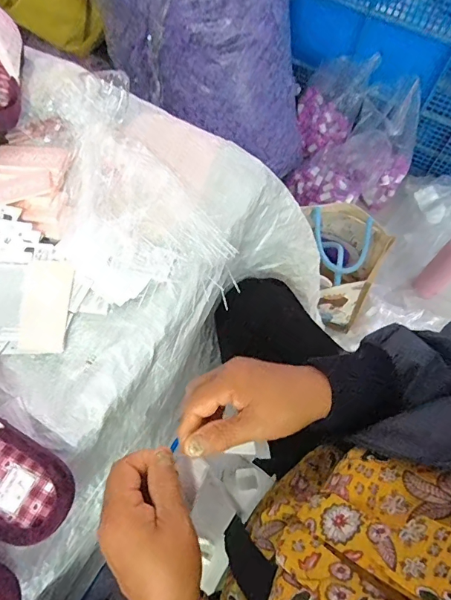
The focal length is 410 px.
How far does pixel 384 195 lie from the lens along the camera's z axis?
43.64 inches

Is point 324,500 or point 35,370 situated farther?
point 35,370

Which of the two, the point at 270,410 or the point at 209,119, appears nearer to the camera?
the point at 270,410

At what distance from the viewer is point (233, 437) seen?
0.320 meters

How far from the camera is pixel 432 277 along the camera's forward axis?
1.083m

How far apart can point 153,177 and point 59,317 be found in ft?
0.586

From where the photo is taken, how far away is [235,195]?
0.474 m

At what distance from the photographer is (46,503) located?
327mm

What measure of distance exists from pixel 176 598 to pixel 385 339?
258 mm

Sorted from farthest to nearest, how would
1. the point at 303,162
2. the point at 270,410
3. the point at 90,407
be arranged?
the point at 303,162 > the point at 90,407 > the point at 270,410

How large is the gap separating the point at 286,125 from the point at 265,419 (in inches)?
33.94

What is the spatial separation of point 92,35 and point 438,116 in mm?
841

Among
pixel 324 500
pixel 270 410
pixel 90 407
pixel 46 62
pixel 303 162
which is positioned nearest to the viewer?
pixel 324 500

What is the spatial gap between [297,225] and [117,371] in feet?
1.064

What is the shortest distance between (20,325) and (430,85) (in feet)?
3.304

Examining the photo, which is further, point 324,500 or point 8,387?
point 8,387

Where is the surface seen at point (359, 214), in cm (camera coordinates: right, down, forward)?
(27.7, -17.5, 87.9)

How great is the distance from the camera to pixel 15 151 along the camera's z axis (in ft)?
1.645

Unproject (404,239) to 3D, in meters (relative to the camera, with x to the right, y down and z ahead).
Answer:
(0.440, -0.146, 1.047)

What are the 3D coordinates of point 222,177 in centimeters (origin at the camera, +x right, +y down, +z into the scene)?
(-0.4, -13.6, 47.3)

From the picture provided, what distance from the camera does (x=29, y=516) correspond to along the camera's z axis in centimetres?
32.2

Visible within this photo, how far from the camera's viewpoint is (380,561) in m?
0.211

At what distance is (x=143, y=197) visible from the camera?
1.457ft
